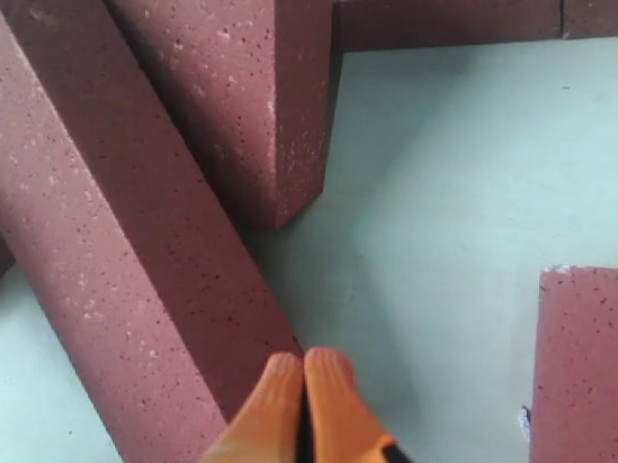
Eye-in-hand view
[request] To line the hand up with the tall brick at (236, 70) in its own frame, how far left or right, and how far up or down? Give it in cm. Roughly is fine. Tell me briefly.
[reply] It's 3 cm to the left and 6 cm up.
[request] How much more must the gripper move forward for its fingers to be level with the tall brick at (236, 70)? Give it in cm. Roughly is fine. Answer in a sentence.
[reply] The fingertips would draw even with the tall brick at (236, 70) after a forward move of 15 cm.
